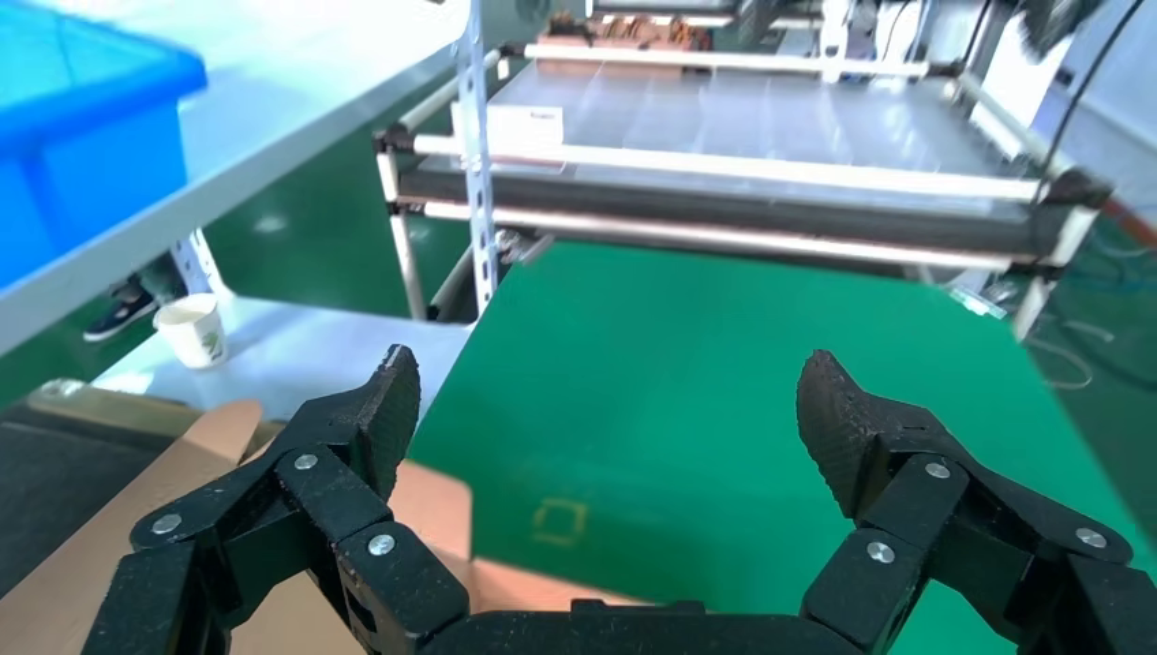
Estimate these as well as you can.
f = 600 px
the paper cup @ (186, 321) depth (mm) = 732
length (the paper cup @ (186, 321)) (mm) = 94
